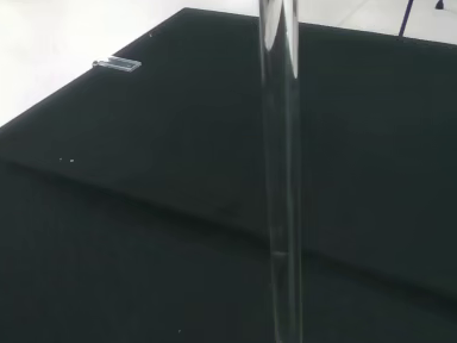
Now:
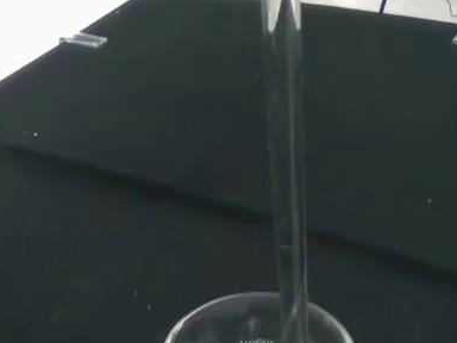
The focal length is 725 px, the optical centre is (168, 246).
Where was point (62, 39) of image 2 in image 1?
[95, 63]
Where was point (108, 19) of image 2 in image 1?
[141, 42]
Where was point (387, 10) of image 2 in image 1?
[407, 32]
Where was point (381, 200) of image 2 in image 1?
[429, 236]
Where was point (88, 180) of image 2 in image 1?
[127, 209]
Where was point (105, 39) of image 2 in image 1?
[139, 63]
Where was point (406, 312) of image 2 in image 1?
out of view
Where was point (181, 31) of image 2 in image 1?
[215, 56]
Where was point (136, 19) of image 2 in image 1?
[169, 43]
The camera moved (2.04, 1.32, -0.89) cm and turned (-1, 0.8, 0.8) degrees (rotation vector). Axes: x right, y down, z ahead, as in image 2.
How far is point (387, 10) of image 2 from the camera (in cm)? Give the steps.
Same point in image 1: (407, 32)
Lens distortion: small
Without the rotation = (407, 32) rotated by (1, -0.8, -0.8) degrees = (394, 16)
Shift in x = 394 − 387 = 7 px, too small to triangulate
Depth ≈ 250.8 cm
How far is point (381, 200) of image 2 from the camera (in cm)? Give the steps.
Same point in image 1: (429, 236)
Lens distortion: small
Without the rotation = (429, 236) rotated by (1, -0.8, -0.8) degrees = (417, 220)
Shift in x = 417 − 381 = 36 px
Pixels from centre = 417 − 168 = 249 px
Depth = (focal length × move right − pixels from centre × move ahead) / shift = (725 × 2.04 − 249 × (-0.89)) / 36 = (1479 − (-221.61)) / 36 = 1700.61 / 36 = 47.2 cm
